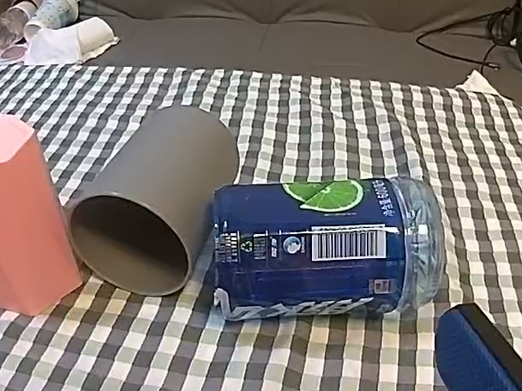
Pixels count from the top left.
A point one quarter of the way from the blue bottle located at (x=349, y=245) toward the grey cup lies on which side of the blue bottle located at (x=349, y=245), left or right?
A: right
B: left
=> B
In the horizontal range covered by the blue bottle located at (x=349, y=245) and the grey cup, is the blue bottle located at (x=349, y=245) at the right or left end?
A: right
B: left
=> A
